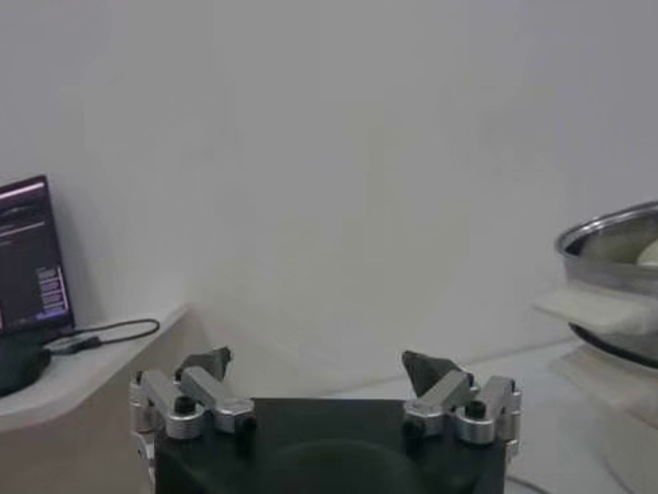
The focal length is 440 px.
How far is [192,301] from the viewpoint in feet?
2.319

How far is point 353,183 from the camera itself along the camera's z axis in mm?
691

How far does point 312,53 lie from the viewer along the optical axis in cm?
67.3

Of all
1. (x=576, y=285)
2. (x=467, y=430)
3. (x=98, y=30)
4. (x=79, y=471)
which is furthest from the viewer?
(x=79, y=471)

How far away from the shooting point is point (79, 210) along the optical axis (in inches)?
27.46

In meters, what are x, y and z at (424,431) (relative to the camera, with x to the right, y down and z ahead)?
(0.033, 0.064, 0.154)

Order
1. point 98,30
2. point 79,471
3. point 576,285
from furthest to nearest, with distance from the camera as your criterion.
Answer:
point 79,471 → point 98,30 → point 576,285

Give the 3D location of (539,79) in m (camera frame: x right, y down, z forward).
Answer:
(0.309, -0.246, 0.675)

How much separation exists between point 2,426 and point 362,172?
1.779 feet

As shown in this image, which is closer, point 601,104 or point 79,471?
point 601,104

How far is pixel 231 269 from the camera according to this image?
70.2cm

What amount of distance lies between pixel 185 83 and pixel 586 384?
0.643 meters

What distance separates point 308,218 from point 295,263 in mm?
75

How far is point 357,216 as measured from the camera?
0.695m

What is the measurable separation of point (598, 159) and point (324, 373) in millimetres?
529

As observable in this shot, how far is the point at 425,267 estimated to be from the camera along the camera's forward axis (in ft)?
2.305

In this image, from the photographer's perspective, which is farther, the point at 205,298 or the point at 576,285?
the point at 205,298

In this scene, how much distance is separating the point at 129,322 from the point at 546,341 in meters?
0.636

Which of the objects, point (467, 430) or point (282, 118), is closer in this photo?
point (467, 430)

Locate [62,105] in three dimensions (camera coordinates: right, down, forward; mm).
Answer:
(-430, -228, 683)

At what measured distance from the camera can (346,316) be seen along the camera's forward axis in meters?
0.709

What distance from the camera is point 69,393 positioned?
1.280 ft

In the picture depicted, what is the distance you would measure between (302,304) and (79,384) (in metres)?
0.361
